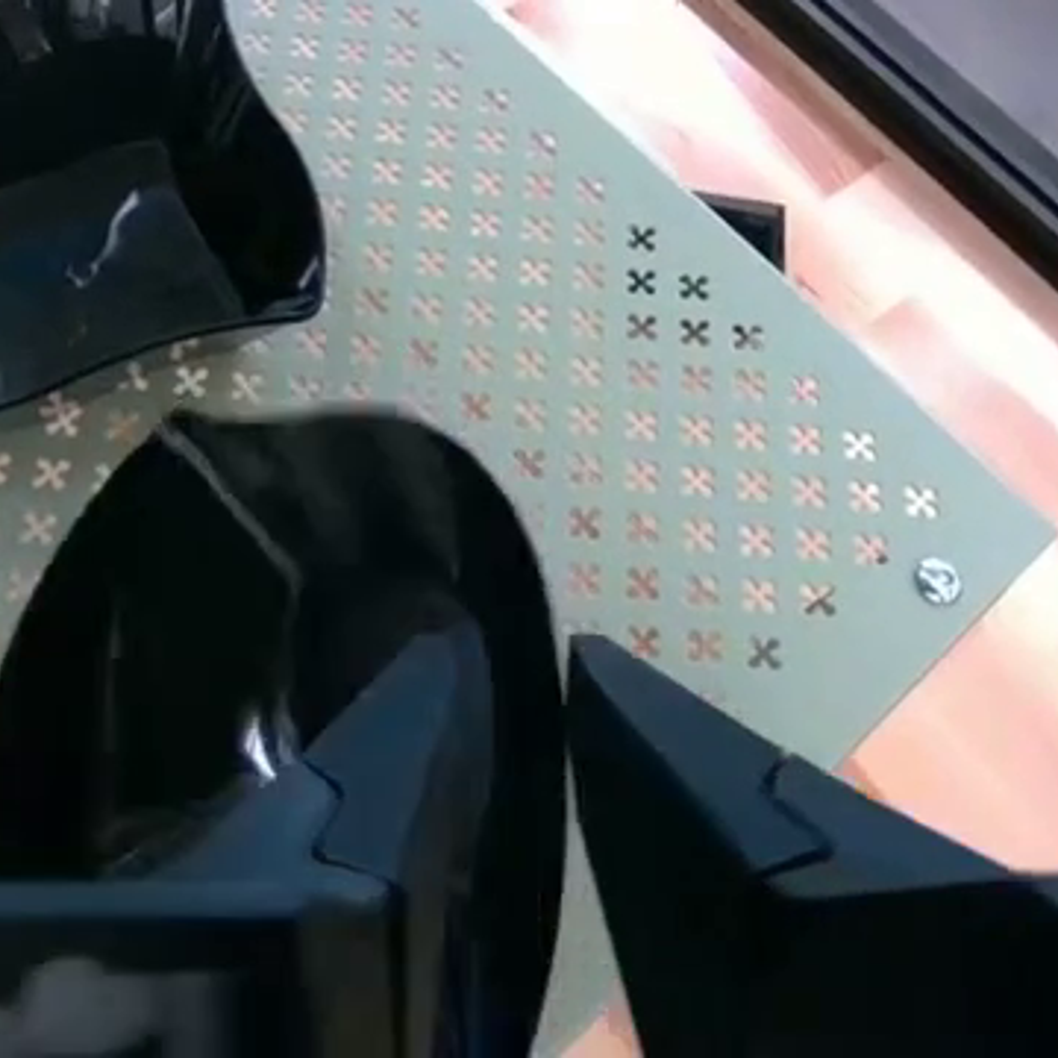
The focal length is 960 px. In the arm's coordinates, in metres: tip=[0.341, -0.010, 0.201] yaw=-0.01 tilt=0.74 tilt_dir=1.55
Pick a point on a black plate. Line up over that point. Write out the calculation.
Black plate: pixel (27, 186)
Where the gripper would land: (507, 738)
Offset right in the picture: about -0.096 m
Offset up in the picture: about 0.116 m
Picture right, in the arm's axes = (cos(yaw), sin(yaw)) = (cos(-0.01), sin(-0.01)) = (1.000, -0.010)
Picture up, in the arm's axes = (-sin(yaw), cos(yaw)) = (0.010, 1.000)
Move = offset right * picture right + offset up * picture up = -0.096 * (1.000, -0.010) + 0.116 * (0.010, 1.000) = (-0.095, 0.117) m
Goal = tip + move = (0.341, -0.010) + (-0.095, 0.117) = (0.246, 0.107) m
Length of the move = sqrt((-0.095)^2 + 0.117^2) = 0.151 m
Lined up before the move (within 0.02 m)? 0.151 >= 0.02, so no
